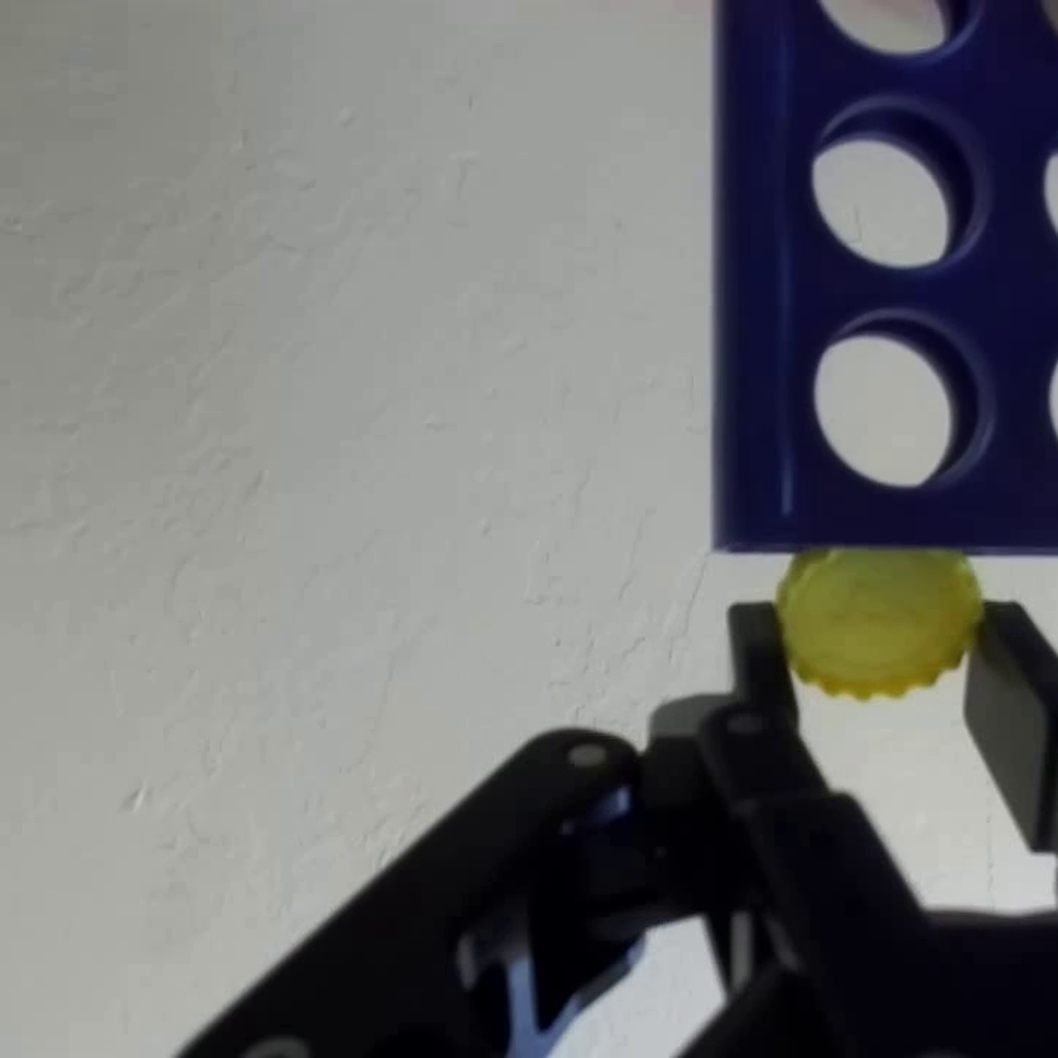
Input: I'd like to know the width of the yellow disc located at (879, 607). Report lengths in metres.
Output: 0.030 metres.
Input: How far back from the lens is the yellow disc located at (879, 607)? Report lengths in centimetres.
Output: 15.9 centimetres.
